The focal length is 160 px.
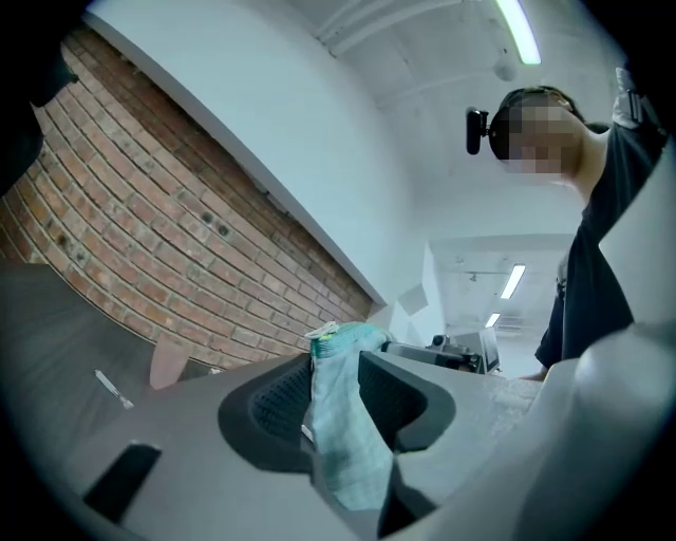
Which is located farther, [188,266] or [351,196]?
[351,196]

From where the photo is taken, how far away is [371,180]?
0.976 m

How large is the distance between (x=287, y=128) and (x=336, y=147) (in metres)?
0.301

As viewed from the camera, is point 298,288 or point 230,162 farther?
point 298,288

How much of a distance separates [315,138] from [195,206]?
1.911ft

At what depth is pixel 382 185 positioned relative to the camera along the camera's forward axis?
1.109m

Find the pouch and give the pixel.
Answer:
[342,422]

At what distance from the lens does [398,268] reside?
48.80 inches

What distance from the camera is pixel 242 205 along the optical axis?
21.12 inches

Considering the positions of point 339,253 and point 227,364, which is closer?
point 227,364

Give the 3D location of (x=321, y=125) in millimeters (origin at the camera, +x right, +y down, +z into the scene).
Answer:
(-79, -746, 638)

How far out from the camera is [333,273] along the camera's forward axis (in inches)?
35.96

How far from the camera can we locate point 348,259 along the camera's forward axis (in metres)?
0.809

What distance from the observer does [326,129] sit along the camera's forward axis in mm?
668

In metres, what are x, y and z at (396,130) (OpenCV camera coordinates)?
(0.665, -1.597, 1.385)

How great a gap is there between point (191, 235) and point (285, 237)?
0.372 metres

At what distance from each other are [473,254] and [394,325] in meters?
2.324

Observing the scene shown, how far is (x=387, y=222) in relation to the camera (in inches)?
44.57
